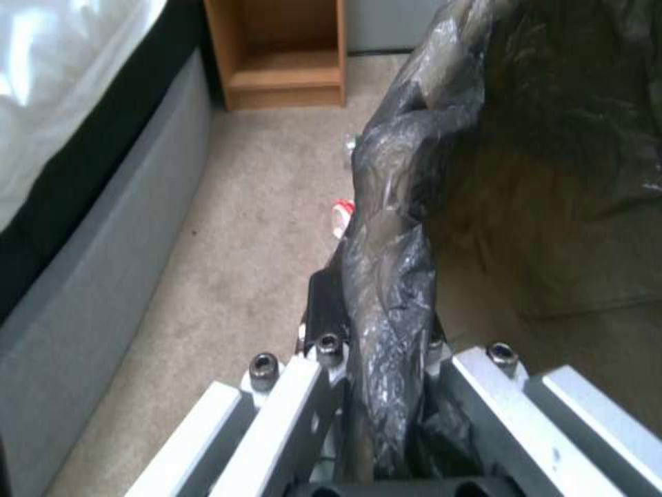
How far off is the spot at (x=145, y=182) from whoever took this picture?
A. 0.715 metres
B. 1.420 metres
A
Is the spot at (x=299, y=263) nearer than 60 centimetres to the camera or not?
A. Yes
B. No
B
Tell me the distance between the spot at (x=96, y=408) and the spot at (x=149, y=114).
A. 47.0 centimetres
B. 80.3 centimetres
A
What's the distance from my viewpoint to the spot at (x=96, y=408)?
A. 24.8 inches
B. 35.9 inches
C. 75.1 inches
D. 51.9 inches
A
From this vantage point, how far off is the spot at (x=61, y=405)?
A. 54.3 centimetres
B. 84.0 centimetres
A
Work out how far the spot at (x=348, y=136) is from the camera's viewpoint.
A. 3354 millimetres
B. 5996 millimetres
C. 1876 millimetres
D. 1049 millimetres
D
